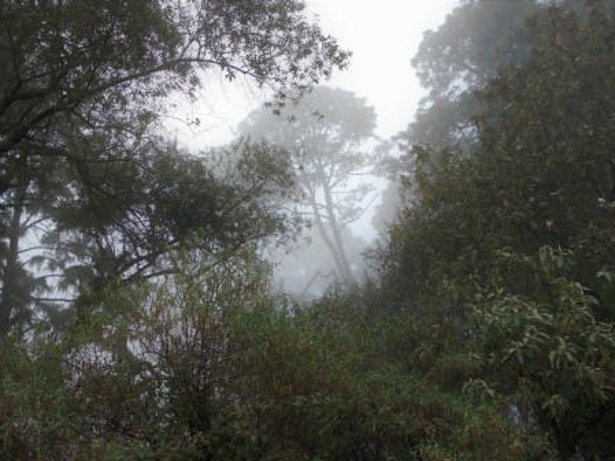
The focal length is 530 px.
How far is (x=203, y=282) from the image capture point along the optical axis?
13.9 feet

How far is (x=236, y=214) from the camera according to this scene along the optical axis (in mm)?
9859

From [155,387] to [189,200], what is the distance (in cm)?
572

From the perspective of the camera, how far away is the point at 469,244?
22.1ft

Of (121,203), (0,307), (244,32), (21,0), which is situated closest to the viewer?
(21,0)

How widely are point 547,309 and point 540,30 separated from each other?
5.77m

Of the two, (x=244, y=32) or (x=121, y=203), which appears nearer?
(x=244, y=32)

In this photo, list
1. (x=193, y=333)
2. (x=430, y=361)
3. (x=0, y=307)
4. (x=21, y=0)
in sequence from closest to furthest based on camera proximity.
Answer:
1. (x=193, y=333)
2. (x=430, y=361)
3. (x=21, y=0)
4. (x=0, y=307)

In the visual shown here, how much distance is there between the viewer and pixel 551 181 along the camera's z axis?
267 inches

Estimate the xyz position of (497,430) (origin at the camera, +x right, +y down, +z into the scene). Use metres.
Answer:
(1.47, 1.54, 4.12)

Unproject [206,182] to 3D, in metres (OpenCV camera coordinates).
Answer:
(-1.82, -0.86, 9.55)

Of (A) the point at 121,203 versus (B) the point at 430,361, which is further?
(A) the point at 121,203

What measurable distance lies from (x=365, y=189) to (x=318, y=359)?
25.6m

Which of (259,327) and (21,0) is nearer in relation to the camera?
(259,327)

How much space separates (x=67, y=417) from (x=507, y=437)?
10.6 feet

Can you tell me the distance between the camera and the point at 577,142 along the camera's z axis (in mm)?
7078

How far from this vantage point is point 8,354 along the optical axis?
4.28 m

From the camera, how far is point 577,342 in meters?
4.66

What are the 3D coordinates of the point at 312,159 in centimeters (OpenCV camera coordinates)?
(28, -361, 2702)

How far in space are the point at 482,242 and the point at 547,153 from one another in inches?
60.0

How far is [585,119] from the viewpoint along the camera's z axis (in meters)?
7.20

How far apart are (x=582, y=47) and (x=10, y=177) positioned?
9.21 m

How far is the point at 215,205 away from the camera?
31.4ft
